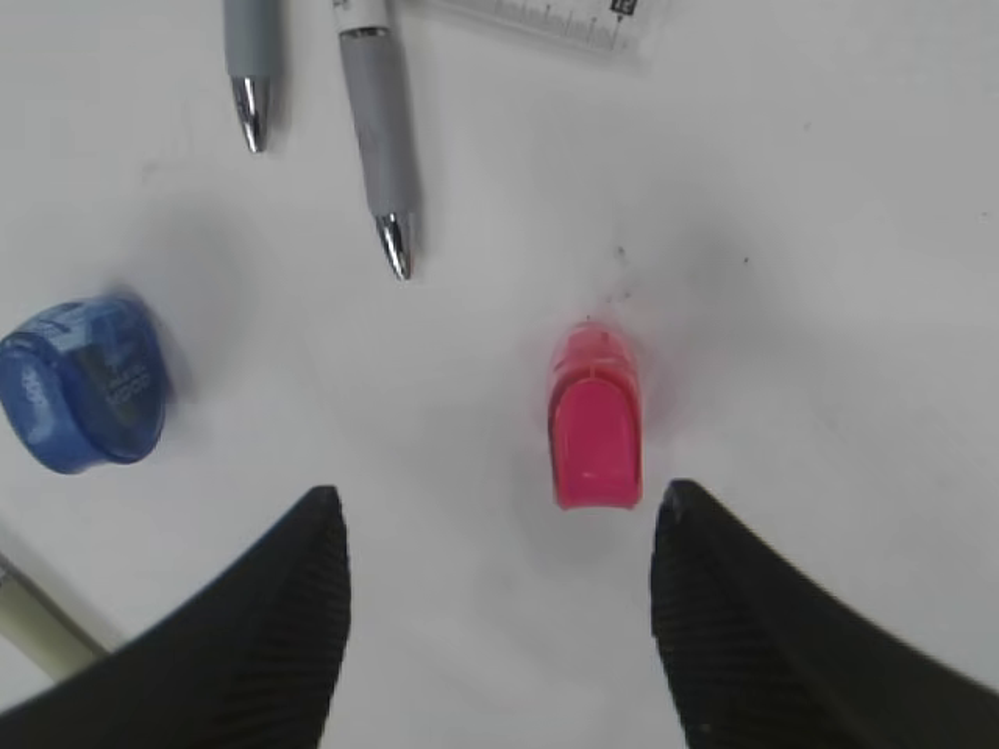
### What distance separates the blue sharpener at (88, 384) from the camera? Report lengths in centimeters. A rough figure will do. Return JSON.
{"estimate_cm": 17}

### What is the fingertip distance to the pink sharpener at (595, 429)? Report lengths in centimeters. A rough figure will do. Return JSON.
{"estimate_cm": 4}

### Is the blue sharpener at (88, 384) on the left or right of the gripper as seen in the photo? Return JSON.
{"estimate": "left"}

